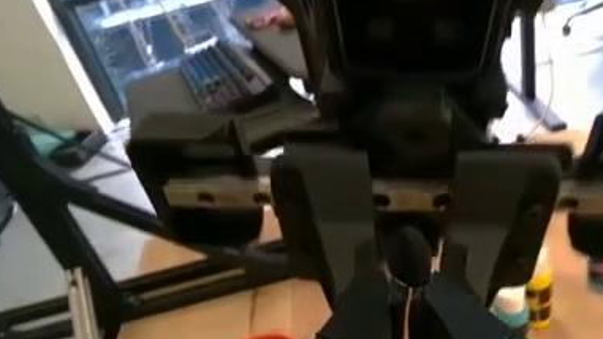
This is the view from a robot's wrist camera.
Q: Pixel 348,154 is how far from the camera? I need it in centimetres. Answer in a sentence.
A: The range from the camera to pixel 348,154 is 15.2 cm.
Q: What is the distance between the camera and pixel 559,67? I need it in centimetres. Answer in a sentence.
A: The estimated depth of pixel 559,67 from the camera is 286.1 cm.
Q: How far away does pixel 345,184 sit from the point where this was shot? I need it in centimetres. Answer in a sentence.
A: The distance from the camera to pixel 345,184 is 15.2 cm.
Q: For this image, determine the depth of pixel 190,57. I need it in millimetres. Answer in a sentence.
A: The depth of pixel 190,57 is 1393 mm.
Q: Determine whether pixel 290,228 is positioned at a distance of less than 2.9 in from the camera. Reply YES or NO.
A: NO
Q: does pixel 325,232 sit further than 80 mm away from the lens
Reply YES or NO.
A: YES
